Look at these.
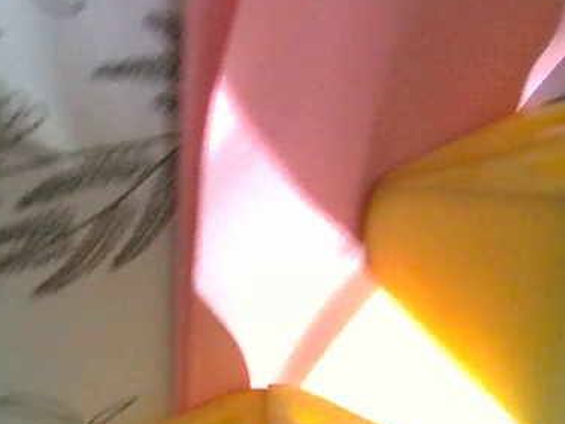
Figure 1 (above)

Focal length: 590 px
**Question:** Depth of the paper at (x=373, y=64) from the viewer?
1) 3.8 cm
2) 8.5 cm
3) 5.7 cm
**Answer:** 2

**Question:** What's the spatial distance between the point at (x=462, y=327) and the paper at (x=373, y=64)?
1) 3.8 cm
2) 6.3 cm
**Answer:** 1

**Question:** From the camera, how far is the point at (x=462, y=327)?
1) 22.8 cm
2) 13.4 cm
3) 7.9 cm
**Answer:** 3

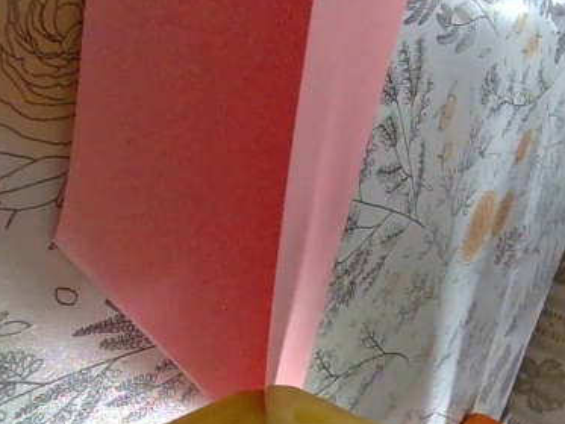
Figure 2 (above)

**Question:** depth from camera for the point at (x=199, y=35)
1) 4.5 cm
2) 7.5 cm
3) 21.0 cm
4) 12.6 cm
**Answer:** 2

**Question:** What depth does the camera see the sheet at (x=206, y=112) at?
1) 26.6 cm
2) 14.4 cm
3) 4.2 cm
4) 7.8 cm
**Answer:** 4

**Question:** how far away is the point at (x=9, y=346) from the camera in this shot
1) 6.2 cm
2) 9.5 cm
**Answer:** 2

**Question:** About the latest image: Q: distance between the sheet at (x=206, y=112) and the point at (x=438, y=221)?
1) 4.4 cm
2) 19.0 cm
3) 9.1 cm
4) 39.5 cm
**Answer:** 2

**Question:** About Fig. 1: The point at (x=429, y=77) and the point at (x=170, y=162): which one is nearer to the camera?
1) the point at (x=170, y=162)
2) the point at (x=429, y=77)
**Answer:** 1

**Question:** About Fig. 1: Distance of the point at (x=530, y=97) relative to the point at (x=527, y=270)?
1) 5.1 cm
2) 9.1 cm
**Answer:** 1

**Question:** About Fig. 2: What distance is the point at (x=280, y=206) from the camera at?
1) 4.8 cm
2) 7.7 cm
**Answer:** 2

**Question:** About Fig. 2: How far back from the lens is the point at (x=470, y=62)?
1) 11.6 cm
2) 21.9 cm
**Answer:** 2

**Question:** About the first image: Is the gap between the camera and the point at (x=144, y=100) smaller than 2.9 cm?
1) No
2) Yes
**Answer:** 1

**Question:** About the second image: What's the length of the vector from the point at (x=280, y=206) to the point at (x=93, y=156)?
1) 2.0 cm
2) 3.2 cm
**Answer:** 2

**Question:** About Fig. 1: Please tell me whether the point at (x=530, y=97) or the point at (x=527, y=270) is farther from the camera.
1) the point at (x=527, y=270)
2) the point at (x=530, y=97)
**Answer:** 2

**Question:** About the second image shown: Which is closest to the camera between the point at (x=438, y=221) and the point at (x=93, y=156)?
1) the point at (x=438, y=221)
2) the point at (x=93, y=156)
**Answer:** 2

